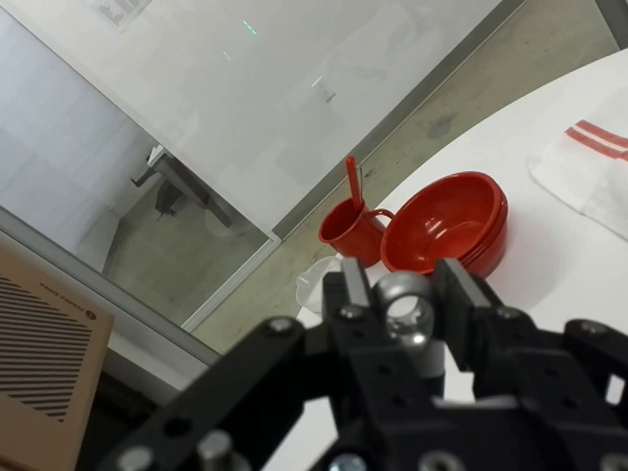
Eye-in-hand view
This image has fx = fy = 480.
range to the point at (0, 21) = 206 cm.
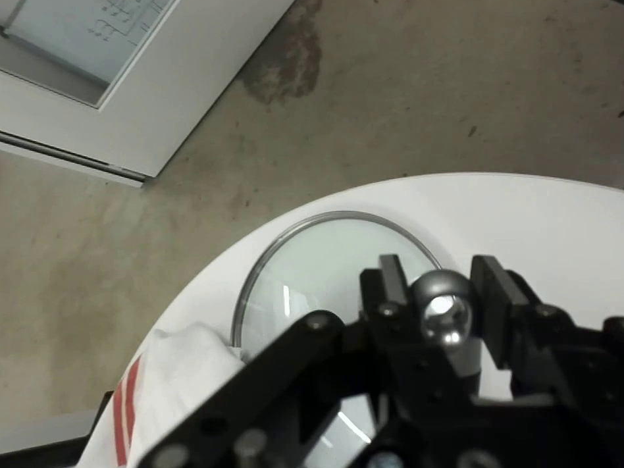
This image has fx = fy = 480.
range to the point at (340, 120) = 147 cm.
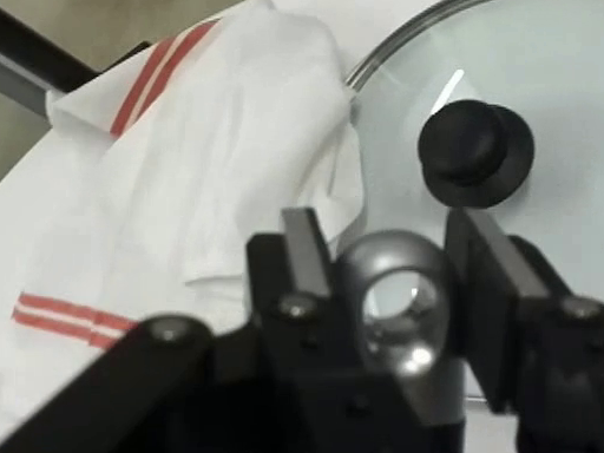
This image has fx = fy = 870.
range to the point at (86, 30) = 224 cm.
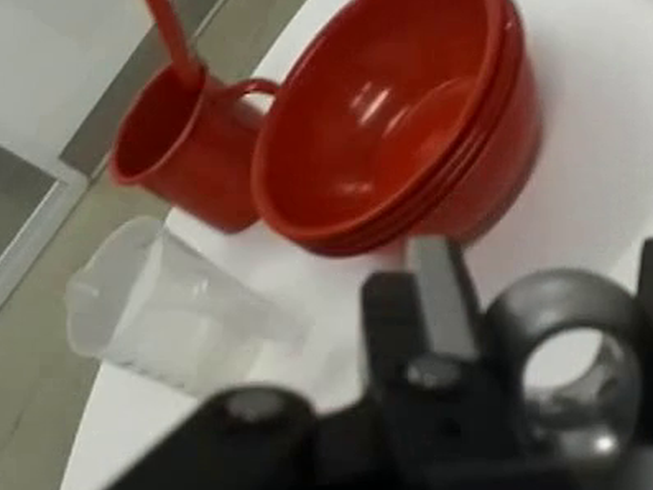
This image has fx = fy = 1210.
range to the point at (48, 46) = 277 cm.
